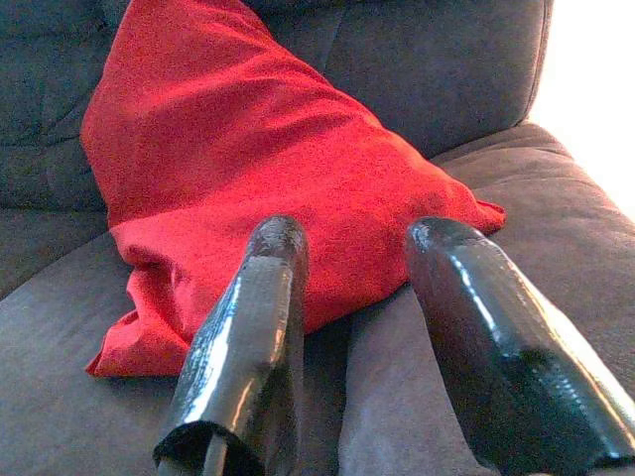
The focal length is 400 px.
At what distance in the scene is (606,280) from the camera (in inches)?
10.59

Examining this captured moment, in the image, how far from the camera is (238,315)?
60mm

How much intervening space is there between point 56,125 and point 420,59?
624 mm

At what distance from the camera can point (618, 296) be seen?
0.254 metres

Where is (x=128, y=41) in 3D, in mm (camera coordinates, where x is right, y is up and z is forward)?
(-258, 264, 543)

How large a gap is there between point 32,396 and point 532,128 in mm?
659

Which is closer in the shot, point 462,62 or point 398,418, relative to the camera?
point 398,418

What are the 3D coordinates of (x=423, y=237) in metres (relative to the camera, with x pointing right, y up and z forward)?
(0.024, -0.001, 0.089)

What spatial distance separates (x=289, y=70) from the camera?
19.14 inches

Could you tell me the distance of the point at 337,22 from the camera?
0.561 meters

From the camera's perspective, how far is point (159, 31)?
0.530 metres

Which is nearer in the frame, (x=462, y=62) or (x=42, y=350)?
(x=42, y=350)

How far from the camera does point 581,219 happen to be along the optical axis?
13.35 inches

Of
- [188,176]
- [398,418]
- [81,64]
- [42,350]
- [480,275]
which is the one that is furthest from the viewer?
[81,64]

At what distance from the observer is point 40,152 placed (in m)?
0.710

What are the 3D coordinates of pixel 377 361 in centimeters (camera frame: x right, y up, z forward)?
(4.5, -9.5, 29.5)

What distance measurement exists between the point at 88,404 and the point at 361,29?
54.2 centimetres

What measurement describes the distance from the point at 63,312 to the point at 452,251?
49.4 centimetres

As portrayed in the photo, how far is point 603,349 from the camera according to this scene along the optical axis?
22.0cm

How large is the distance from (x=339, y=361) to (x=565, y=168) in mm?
329

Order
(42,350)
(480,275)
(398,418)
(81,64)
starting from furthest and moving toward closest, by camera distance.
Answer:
(81,64) > (42,350) > (398,418) > (480,275)

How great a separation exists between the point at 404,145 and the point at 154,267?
0.987 feet
